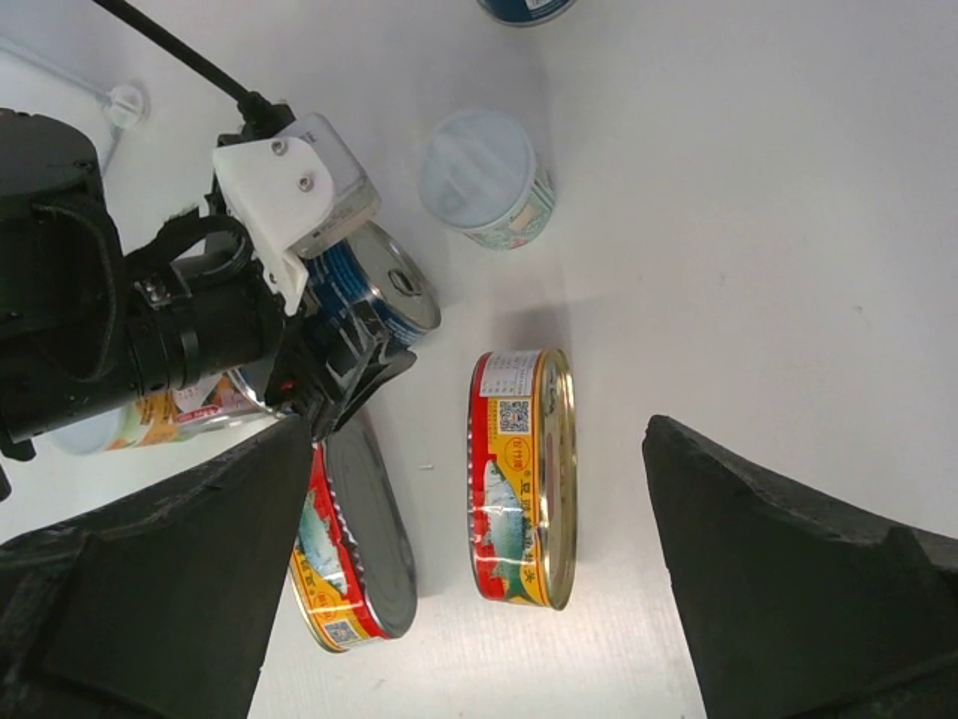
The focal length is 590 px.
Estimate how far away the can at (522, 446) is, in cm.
31.9
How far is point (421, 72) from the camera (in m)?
0.41
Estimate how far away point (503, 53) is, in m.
0.39
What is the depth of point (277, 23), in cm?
45.1
